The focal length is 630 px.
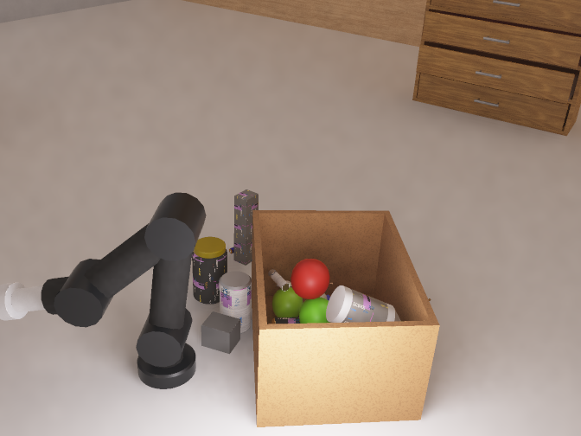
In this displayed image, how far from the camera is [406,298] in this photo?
3.948 ft

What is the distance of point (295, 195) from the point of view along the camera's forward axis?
1.92m

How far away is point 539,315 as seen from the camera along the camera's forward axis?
1.45 m

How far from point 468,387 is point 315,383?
343mm

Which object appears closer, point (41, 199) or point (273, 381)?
point (273, 381)

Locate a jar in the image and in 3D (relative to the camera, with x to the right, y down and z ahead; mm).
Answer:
[208,269], at (-176, 111, 1383)

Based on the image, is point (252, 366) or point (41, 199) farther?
point (41, 199)

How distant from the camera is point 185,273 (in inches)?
43.80

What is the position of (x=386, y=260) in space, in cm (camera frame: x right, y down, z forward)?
(20.7, 9.3, 136.9)

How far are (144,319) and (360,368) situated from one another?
526 millimetres

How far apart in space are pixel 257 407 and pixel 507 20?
1951 mm

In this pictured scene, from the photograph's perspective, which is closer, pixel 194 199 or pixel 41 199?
pixel 194 199

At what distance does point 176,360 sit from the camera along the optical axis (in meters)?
1.17

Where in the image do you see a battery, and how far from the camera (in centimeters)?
[278,279], 136.0 centimeters

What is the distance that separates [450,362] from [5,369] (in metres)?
0.87

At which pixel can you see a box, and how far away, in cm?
[220, 332], 127.4 cm

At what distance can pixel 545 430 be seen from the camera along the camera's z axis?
114.3 cm

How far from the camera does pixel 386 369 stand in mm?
1087

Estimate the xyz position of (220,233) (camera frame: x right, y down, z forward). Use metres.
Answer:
(-0.186, 0.041, 1.710)

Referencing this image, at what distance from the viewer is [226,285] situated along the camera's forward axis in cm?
129.1
